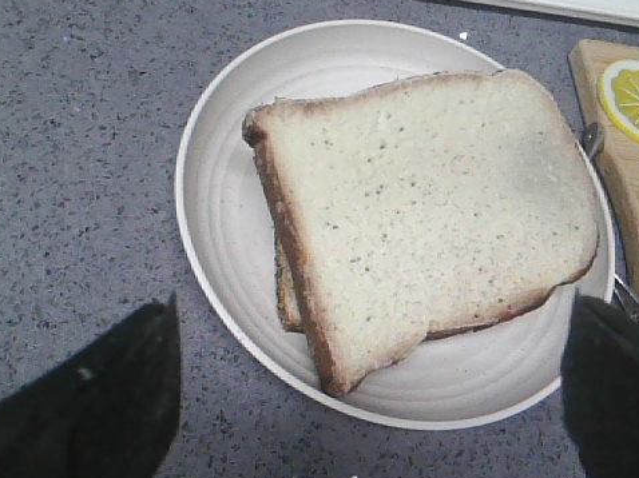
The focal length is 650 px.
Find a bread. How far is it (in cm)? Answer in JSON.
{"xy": [432, 202], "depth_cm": 26.1}
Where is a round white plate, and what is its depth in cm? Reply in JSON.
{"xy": [477, 378], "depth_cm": 27.4}
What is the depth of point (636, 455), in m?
0.086
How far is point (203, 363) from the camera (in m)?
0.251
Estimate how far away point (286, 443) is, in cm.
24.5
